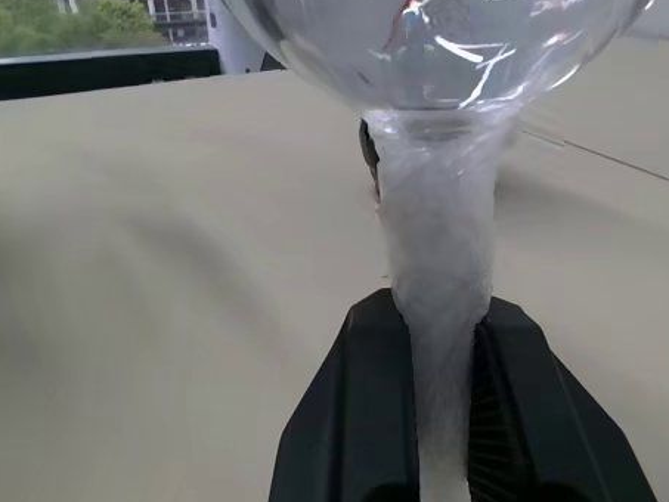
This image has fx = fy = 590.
- camera-to-surface at (40,310) distance (centimeters): 22
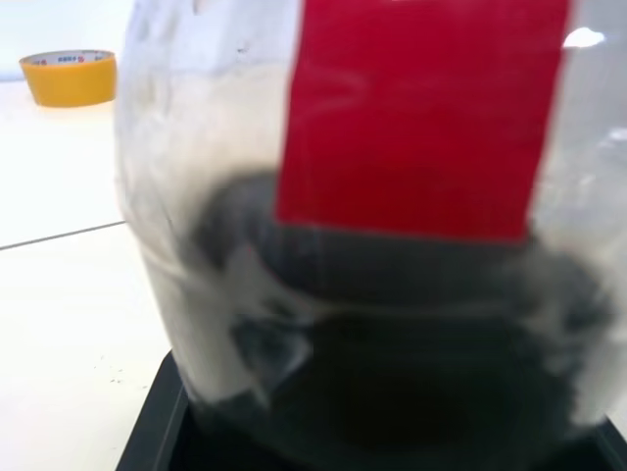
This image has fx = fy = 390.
- camera-to-surface at (361,315) distance (centimeters): 11
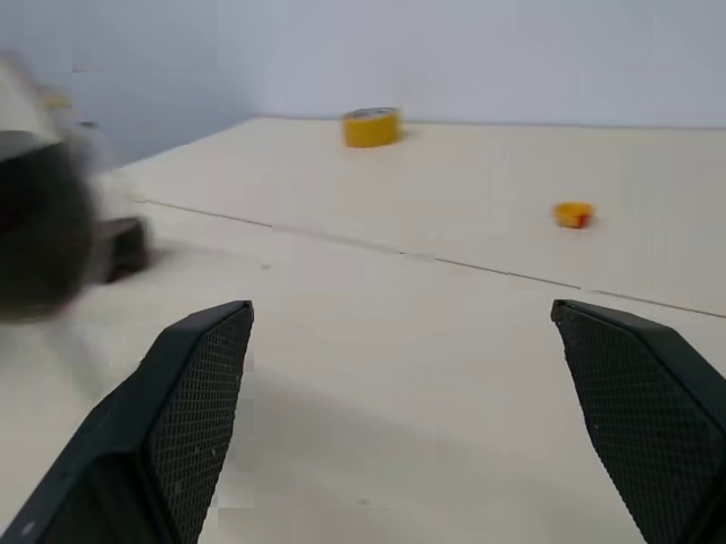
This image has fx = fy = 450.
- camera-to-surface at (558,220) distance (centimeters): 36
